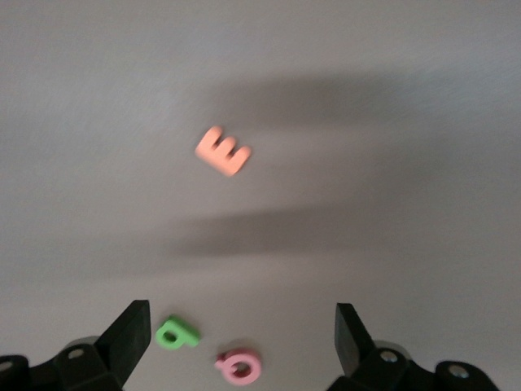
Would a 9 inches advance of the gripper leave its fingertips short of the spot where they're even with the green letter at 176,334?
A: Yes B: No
B
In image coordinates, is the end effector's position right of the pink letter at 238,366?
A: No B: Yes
B
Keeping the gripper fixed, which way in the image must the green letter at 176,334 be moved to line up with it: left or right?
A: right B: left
A
